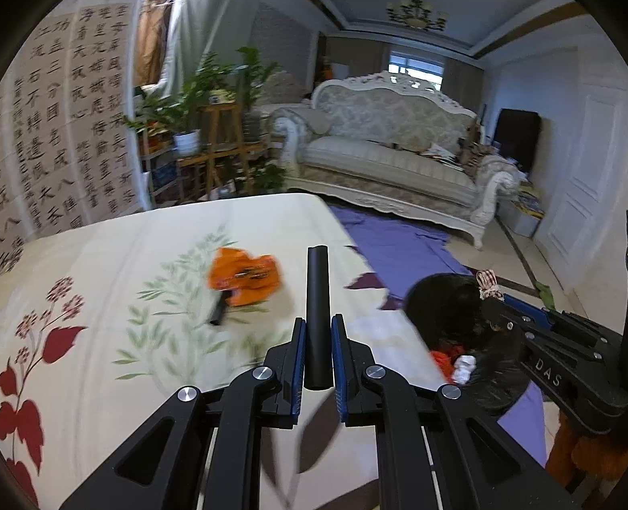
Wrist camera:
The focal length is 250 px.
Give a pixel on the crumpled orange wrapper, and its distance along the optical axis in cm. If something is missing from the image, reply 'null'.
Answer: x=245, y=281, 22.9 centimetres
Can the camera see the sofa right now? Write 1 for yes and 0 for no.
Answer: 1
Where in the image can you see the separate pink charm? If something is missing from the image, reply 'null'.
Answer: null
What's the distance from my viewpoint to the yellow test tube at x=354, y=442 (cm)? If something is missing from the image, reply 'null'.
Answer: null
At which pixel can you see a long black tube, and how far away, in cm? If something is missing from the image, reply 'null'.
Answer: x=317, y=312, 12.2 centimetres
